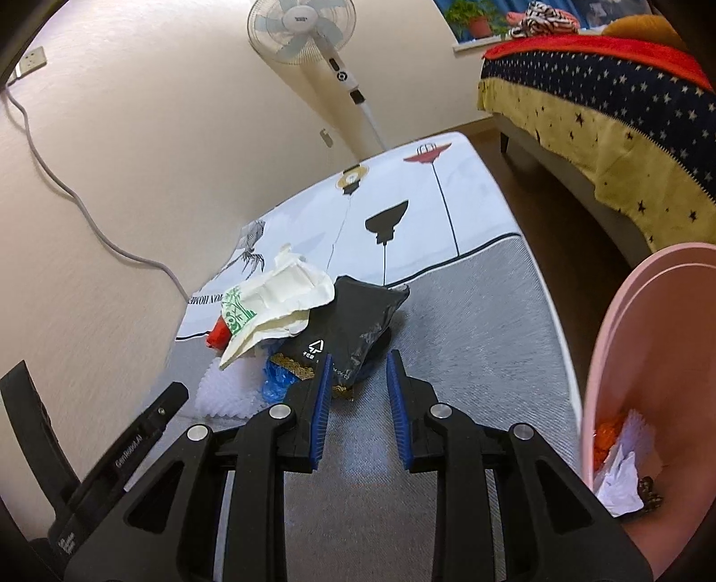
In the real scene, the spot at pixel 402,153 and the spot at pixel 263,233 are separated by 292 mm, point to point.
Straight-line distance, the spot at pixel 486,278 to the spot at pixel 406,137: 1381 mm.
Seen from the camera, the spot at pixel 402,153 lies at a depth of 404 mm.
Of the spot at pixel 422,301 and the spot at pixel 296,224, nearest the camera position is the spot at pixel 422,301.
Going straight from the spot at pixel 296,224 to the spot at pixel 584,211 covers 796 mm.
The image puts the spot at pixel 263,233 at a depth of 495 mm.
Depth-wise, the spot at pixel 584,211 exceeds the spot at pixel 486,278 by 413 mm.
